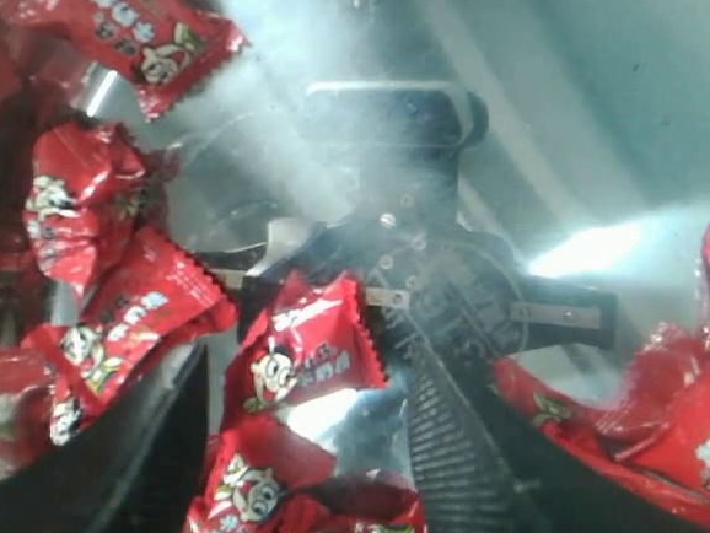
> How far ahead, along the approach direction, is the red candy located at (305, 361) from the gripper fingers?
Still 0.9 centimetres.
